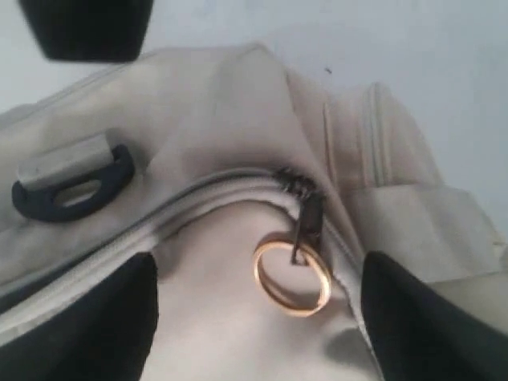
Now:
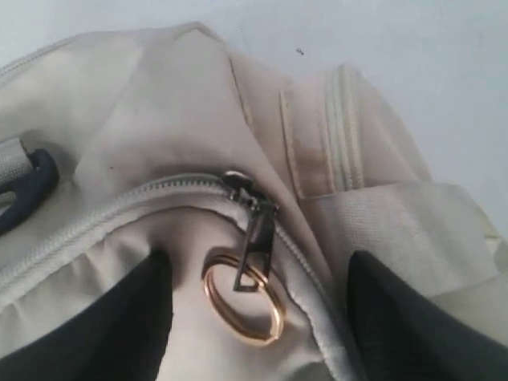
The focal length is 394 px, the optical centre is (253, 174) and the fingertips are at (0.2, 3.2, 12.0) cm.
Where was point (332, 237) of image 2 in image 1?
[363, 226]
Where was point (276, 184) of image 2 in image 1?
[323, 177]
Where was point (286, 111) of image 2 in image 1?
[328, 119]
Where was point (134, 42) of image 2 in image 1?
[209, 58]
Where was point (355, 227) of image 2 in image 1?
[383, 219]
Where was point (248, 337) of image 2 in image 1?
[293, 309]
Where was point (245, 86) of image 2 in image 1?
[298, 97]
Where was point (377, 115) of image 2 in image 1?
[403, 126]
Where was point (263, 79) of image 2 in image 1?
[310, 92]
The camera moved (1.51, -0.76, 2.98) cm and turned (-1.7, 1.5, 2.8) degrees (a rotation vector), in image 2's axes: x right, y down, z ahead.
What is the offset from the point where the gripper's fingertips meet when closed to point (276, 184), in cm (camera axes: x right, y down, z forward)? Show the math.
In image 1: (323, 177)
Lens distortion: small
Corrected for the turn = (323, 177) rotated by (1.7, -1.5, -2.8) degrees = (312, 162)
Shift in x = 312 - 276 = 36 px
Pixels from centre = 312 - 253 = 59 px
Depth = (focal length × move right - pixels from centre × move ahead) / shift = (394 × 1.51 - 59 × 2.98) / 36 = (594.94 - 175.82) / 36 = 419.12 / 36 = 11.6 cm
Right of the camera = (x - centre x) × depth / focal length = (276 - 253) × 11.6 / 394 = 0.7 cm
Down from the camera = (y - centre y) × depth / focal length = (184 - 174) × 11.6 / 394 = 0.3 cm
From the fingertips = (right, down, depth) - fingertips = (0.7, 0.3, 11.6) - (0.2, 3.2, 12.0) = (0.5, -2.9, -0.4) cm
Between the fingers? no
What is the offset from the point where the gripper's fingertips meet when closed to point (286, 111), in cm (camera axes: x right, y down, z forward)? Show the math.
In image 1: (328, 119)
Lens distortion: small
Corrected for the turn = (328, 119) rotated by (1.7, -1.5, -2.8) degrees = (315, 104)
Shift in x = 315 - 286 = 29 px
Pixels from centre = 315 - 253 = 62 px
Depth = (focal length × move right - pixels from centre × move ahead) / shift = (394 × 1.51 - 62 × 2.98) / 29 = (594.94 - 184.76) / 29 = 410.18 / 29 = 14.1 cm
Right of the camera = (x - centre x) × depth / focal length = (286 - 253) × 14.1 / 394 = 1.2 cm
Down from the camera = (y - centre y) × depth / focal length = (111 - 174) × 14.1 / 394 = -2.3 cm
From the fingertips = (right, down, depth) - fingertips = (1.2, -2.3, 14.1) - (0.2, 3.2, 12.0) = (1.0, -5.5, 2.1) cm
Between the fingers? no
